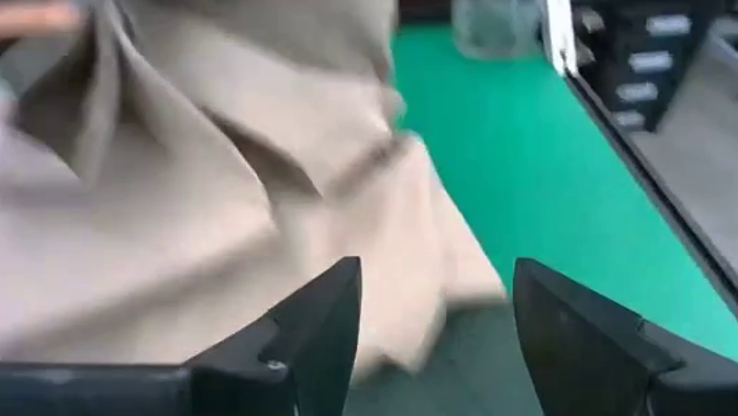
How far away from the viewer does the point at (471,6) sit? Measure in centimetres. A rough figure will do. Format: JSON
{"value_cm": 41}
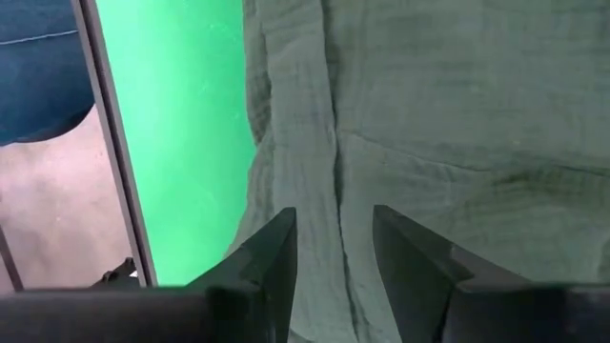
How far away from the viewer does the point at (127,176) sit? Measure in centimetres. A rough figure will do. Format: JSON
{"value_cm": 22}
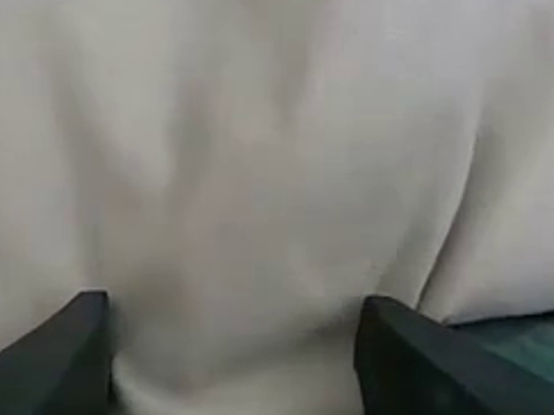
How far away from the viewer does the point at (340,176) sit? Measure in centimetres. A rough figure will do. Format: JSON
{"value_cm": 11}
